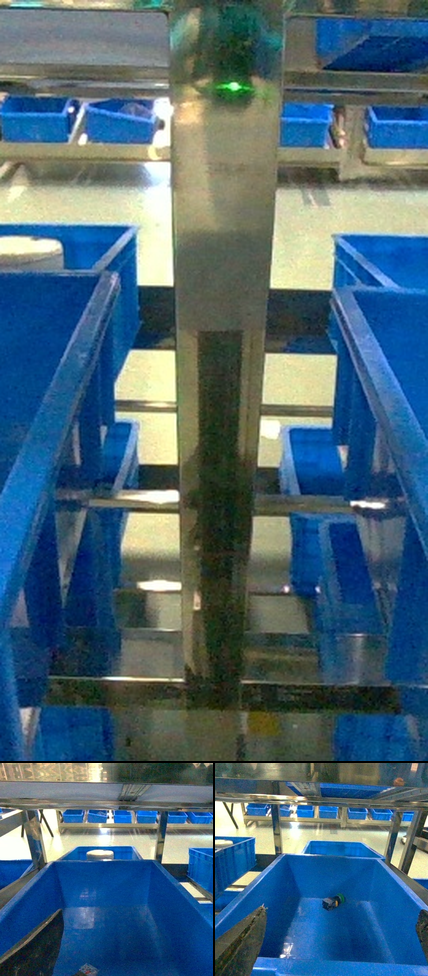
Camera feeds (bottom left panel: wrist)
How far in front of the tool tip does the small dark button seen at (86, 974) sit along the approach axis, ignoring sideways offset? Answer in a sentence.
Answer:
Looking down the gripper's axis, the fingertips are behind the small dark button seen at (86, 974) by 141 millimetres.
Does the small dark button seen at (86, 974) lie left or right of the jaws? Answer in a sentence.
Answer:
To center on the small dark button seen at (86, 974), the arm must translate left.
